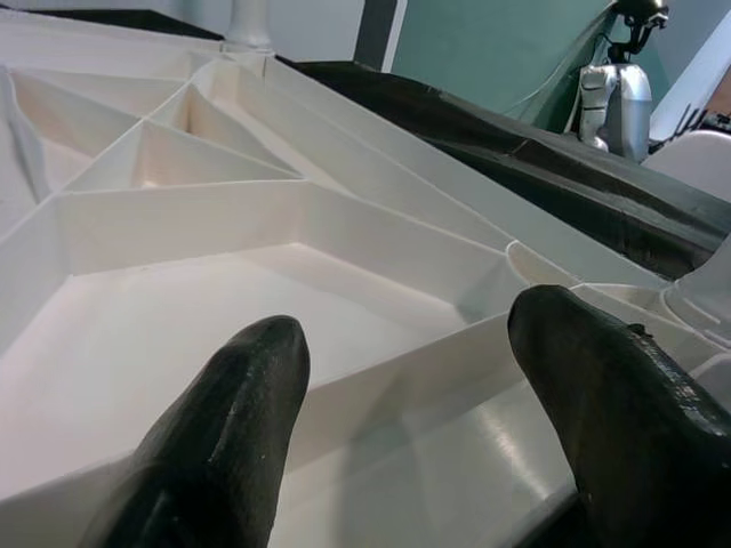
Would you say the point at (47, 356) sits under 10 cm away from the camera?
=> no
